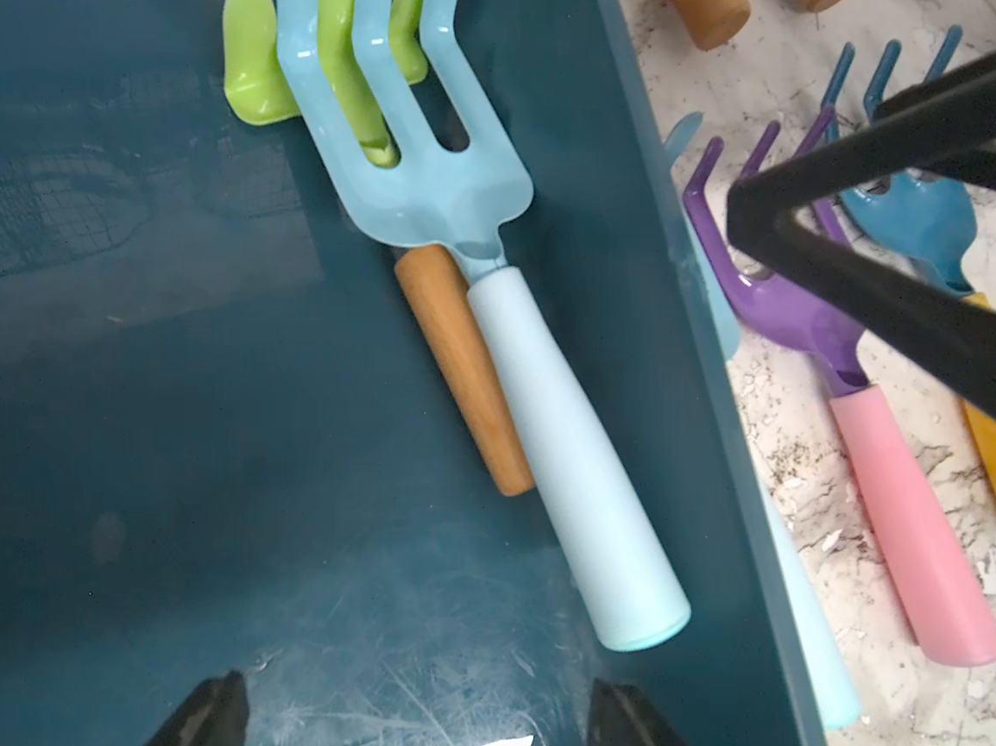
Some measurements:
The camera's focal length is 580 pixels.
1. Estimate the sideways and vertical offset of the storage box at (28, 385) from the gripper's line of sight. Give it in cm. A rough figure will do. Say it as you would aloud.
Left by eleven centimetres; up by one centimetre
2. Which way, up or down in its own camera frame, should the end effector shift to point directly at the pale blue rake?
Up
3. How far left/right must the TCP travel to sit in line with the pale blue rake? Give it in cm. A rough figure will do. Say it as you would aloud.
Right by three centimetres
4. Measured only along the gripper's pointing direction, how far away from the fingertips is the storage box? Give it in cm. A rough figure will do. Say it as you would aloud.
Nine centimetres
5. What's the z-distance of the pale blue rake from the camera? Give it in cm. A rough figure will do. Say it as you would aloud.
Seventeen centimetres
